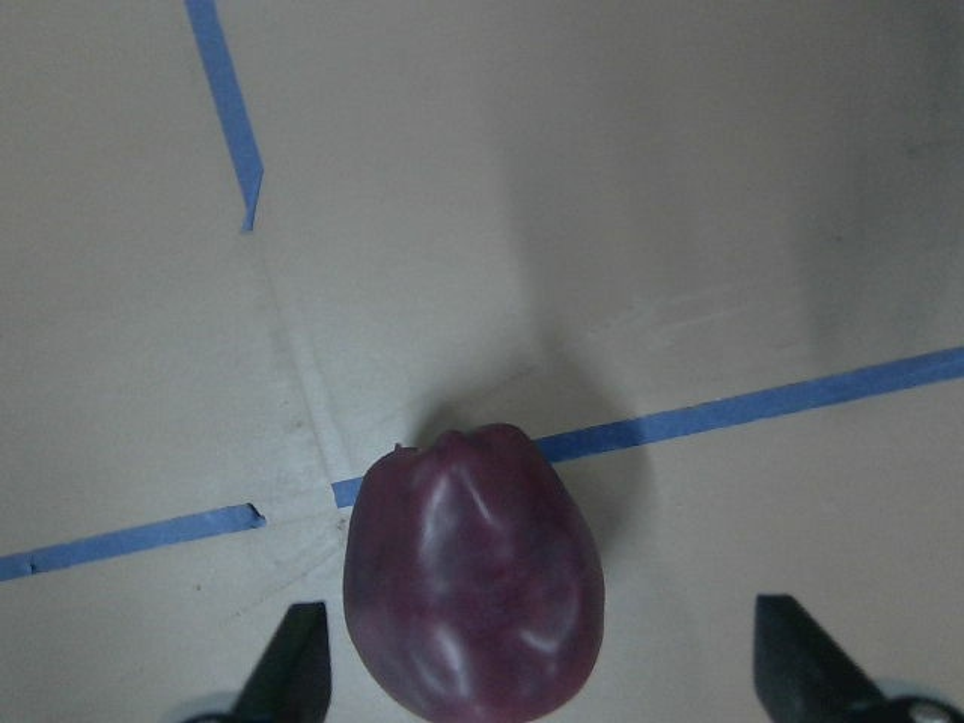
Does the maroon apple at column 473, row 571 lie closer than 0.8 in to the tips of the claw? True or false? false
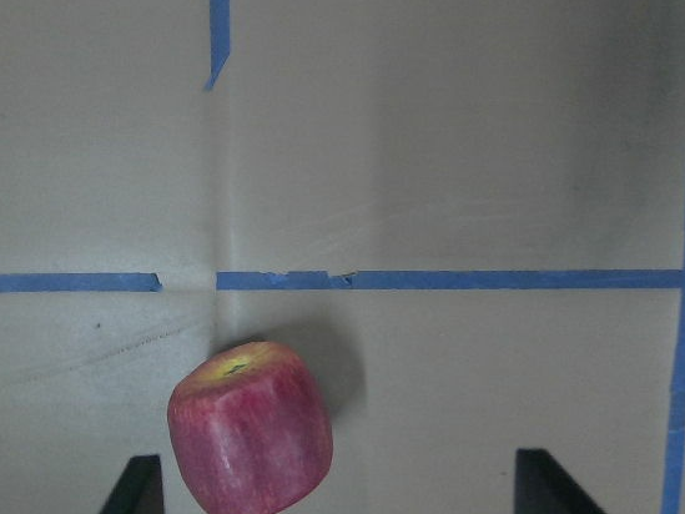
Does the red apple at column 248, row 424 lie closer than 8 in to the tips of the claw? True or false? true
